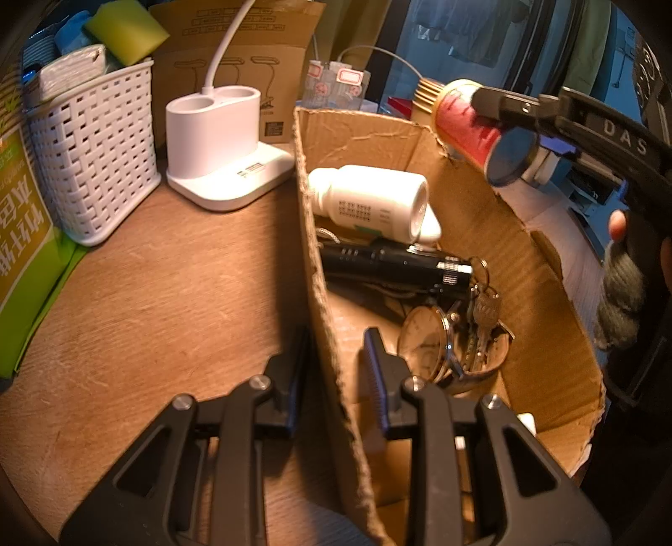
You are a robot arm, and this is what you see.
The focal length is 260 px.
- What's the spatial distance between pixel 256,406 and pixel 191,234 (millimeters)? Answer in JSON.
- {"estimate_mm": 133}
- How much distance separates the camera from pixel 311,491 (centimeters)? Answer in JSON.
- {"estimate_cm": 8.4}
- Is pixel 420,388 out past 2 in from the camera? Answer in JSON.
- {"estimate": true}
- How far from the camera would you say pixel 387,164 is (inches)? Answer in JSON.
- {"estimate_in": 9.1}
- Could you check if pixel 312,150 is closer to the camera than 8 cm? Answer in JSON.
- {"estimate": false}
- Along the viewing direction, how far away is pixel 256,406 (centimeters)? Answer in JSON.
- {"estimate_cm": 7.0}
